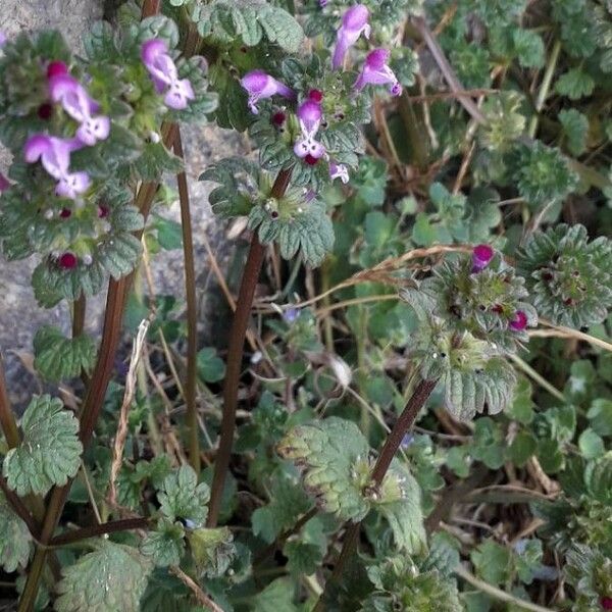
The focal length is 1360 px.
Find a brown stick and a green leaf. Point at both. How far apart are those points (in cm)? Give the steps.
Brown stick: at (238, 355), depth ≈ 33.5 cm
Green leaf: at (332, 464), depth ≈ 31.2 cm
Gap in the image plane ≈ 3.3 cm
Depth gap = 33.5 − 31.2 = 2.3 cm
Distance = √(gap in the image plane² + depth gap²) = √(3.3² + 2.3²) = 4.0 cm
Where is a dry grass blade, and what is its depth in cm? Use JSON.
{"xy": [126, 411], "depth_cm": 33.1}
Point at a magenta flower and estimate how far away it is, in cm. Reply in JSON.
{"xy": [166, 74], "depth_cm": 25.5}
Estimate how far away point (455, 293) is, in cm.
28.9
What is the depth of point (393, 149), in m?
0.439
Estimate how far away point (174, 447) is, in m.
0.382
